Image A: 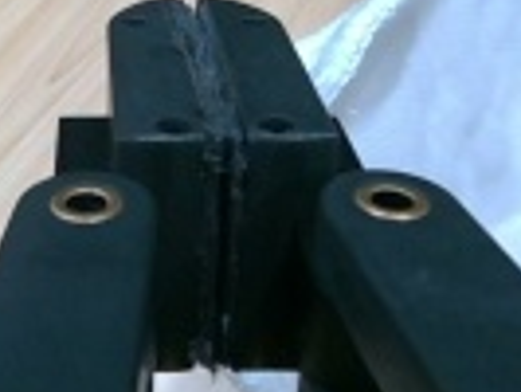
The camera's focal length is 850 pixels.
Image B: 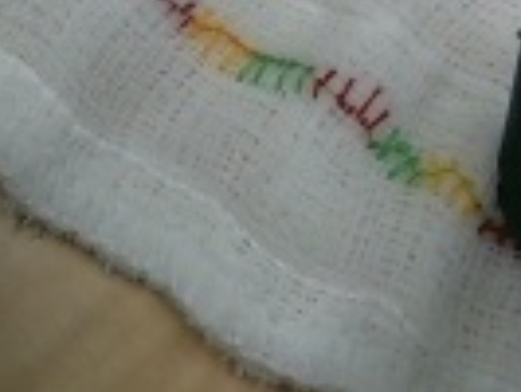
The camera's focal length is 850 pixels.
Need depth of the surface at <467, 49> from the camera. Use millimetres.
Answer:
114 millimeters.
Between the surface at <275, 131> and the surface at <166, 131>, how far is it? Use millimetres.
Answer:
14 millimeters.
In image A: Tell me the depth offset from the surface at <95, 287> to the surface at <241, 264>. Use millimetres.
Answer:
22 millimeters.
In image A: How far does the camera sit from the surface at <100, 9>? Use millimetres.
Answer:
401 millimeters.
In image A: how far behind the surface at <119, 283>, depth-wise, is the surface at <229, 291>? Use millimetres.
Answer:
23 millimeters.
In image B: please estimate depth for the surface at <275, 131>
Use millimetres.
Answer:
107 millimeters.
